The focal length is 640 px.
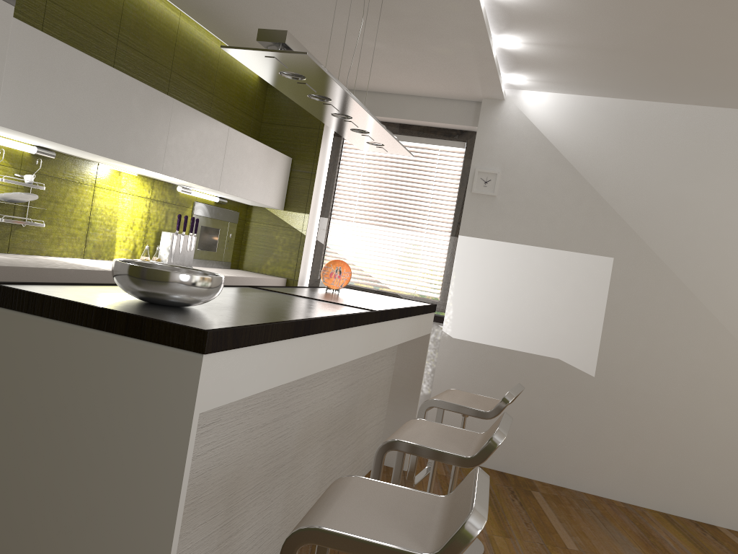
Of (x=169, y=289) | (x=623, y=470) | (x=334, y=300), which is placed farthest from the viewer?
(x=623, y=470)

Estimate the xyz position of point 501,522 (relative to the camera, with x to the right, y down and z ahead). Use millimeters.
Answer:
(760, 1403, 3653)

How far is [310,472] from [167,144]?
1978 millimetres

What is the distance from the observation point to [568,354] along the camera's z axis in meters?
4.52

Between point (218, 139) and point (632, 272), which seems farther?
point (632, 272)

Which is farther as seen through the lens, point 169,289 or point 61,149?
point 61,149

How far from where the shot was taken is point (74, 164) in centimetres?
342

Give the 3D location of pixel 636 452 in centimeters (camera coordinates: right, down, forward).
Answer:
(184, 120, 438)

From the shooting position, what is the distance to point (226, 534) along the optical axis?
222 cm

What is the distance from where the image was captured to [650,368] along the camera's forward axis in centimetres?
437

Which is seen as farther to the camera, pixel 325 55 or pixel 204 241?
pixel 204 241

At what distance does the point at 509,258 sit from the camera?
15.2 ft

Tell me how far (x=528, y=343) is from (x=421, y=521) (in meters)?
3.19

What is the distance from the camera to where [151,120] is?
136 inches

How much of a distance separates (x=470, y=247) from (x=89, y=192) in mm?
2597

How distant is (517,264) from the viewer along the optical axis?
15.2ft

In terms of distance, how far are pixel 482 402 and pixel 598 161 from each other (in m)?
2.18

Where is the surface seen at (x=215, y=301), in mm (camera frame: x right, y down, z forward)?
(-510, 82, 2120)

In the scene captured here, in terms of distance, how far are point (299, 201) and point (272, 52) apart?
309cm

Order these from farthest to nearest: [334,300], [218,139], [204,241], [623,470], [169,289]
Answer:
[204,241]
[623,470]
[218,139]
[334,300]
[169,289]

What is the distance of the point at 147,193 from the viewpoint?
160 inches

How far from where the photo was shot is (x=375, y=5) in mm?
3338

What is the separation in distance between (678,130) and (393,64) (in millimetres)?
1988
